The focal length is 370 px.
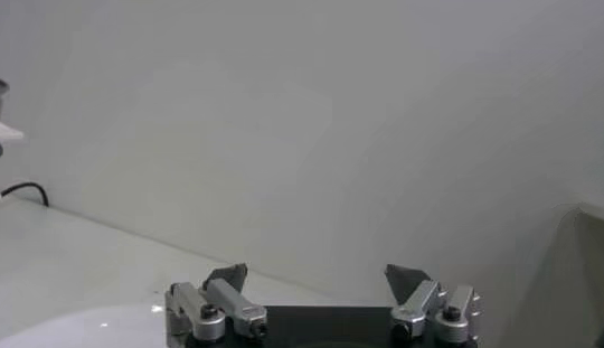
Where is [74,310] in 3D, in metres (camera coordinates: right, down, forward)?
(-0.250, 0.150, 0.398)

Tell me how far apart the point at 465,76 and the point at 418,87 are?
6.9 cm

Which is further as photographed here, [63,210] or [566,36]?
[63,210]

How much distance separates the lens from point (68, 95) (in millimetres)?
625

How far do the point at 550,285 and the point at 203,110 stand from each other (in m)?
0.63

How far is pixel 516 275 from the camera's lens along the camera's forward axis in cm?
58.9

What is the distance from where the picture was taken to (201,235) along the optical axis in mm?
631

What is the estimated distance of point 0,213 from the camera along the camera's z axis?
0.57 metres

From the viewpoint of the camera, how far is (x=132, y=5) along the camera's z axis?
23.52 inches

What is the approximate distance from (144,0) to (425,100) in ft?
1.53

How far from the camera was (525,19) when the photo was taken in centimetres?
53.6

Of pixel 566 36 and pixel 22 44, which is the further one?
pixel 22 44

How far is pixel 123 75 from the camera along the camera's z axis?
61.2 centimetres

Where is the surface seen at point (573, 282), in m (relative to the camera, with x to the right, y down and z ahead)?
(0.431, 0.172, 0.580)

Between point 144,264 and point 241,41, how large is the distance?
369 millimetres

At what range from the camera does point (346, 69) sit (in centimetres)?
57.4

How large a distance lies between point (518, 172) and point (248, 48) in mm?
458

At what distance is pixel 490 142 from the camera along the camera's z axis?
0.56 metres

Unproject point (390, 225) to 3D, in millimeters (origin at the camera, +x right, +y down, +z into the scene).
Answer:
(144, 83, 598)

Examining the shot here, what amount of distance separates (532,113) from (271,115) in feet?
1.30

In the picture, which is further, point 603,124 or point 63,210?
point 63,210
